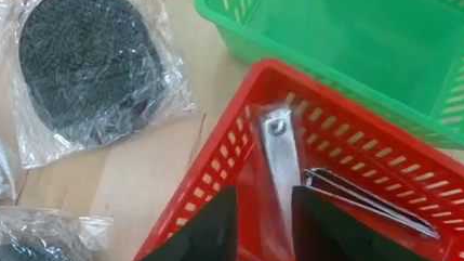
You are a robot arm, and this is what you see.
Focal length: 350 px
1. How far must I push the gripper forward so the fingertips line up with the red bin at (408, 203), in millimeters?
~64 millimeters
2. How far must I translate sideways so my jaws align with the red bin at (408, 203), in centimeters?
7.9 centimeters right
